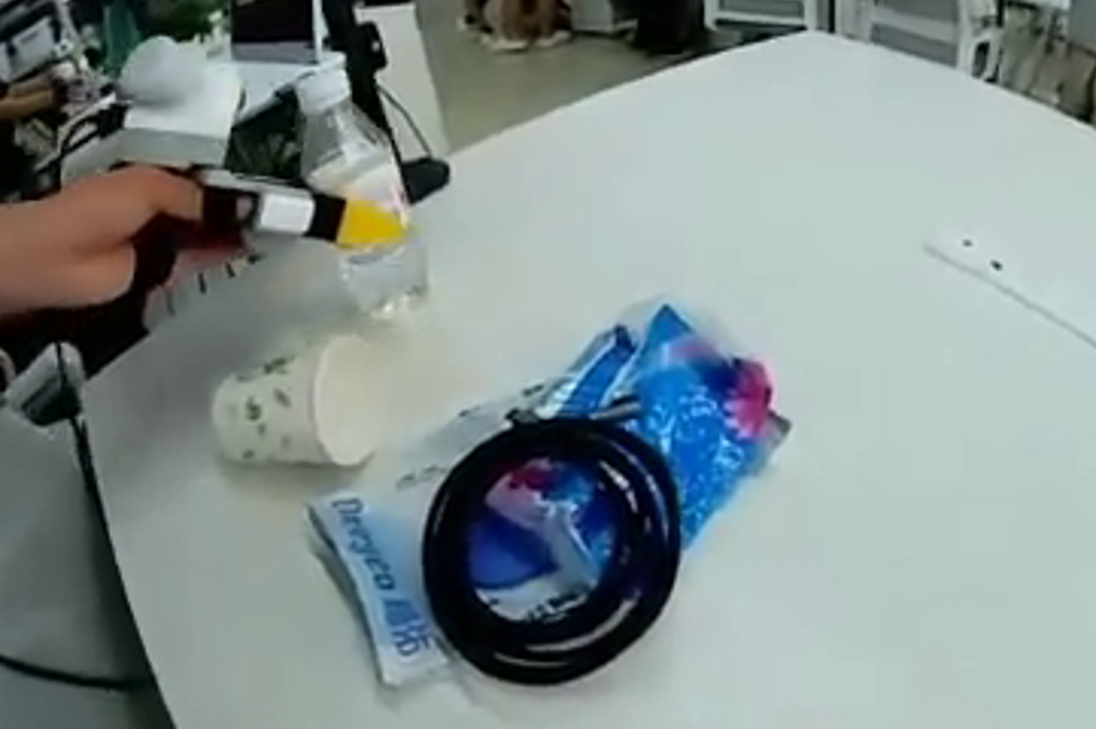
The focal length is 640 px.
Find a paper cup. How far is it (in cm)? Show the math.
Location: (311, 405)
Endpoints: (297, 356), (297, 463)
Span in the image = 463 - 356 = 107 px
Physical span ≈ 5.6 cm
Depth = focal length · physical span / span in the image = 640 · 5.6 / 107 = 33.5 cm
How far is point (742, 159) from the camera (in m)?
0.525
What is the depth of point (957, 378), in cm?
31.9
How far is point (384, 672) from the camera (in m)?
0.251
